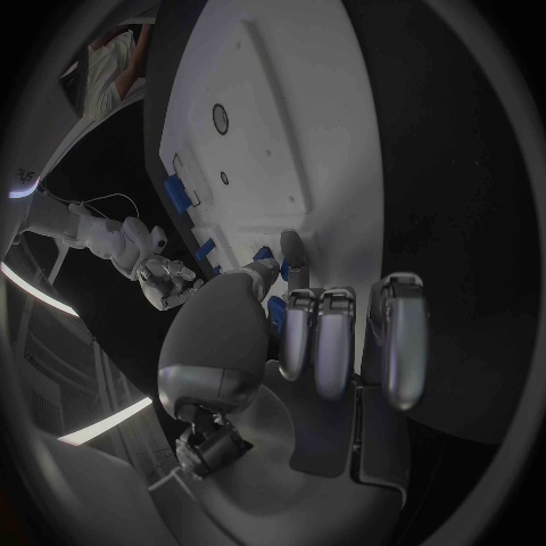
The distance between the lens and the spot at pixel <248, 123> is 9 centimetres.
Judging by eye, the small blue peg at <276, 307> is 23 centimetres from the camera.
The image puts the spot at pixel <242, 221> at a depth of 18 centimetres.
The spot at pixel <209, 200> appears at a camera distance of 21 centimetres.
The camera sees the spot at pixel <276, 250> at a depth of 15 centimetres.
